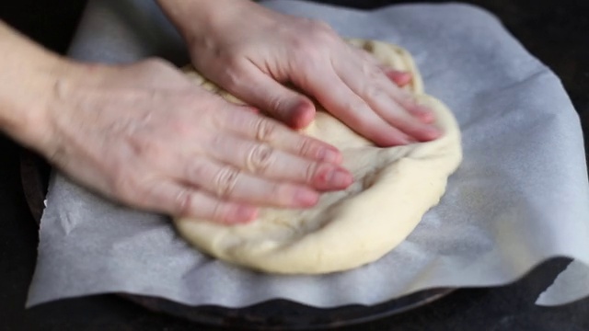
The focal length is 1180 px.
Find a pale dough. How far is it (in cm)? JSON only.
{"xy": [352, 208], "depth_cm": 69.8}
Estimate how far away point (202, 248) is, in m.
0.700
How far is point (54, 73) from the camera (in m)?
0.722
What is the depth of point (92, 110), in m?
0.716
